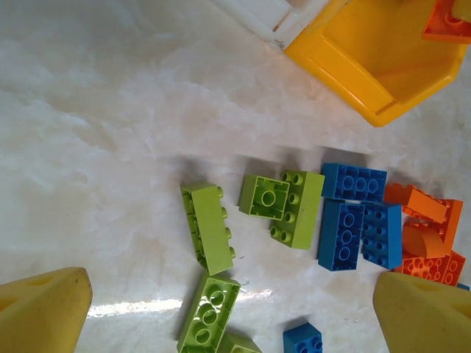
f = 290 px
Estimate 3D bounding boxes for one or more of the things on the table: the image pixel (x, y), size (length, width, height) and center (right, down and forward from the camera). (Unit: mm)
green toy brick: [206, 216]; [65, 24, 32]; [-23, 36, 219] mm
green toy brick: [261, 196]; [36, 32, 24]; [21, 17, 241] mm
green toy brick: [296, 229]; [62, 26, 32]; [49, 27, 250] mm
blue toy brick: [341, 226]; [63, 37, 23]; [100, 56, 280] mm

